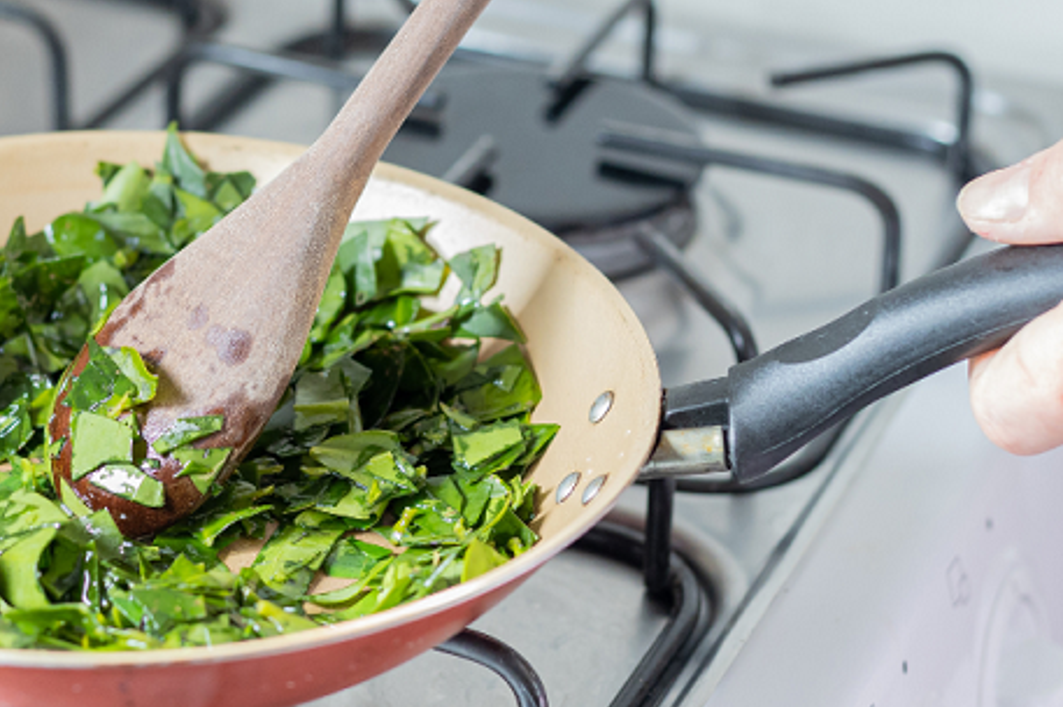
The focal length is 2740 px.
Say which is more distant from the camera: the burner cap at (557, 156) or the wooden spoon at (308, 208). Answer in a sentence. Depth comparison of the burner cap at (557, 156) and the wooden spoon at (308, 208): the farther is the burner cap.
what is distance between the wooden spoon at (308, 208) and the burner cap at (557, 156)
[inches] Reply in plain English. Straight-line distance, the wooden spoon at (308, 208) to the burner cap at (557, 156): 8 inches.
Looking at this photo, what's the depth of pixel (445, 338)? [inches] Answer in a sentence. Pixel (445, 338) appears at a camera distance of 25 inches.
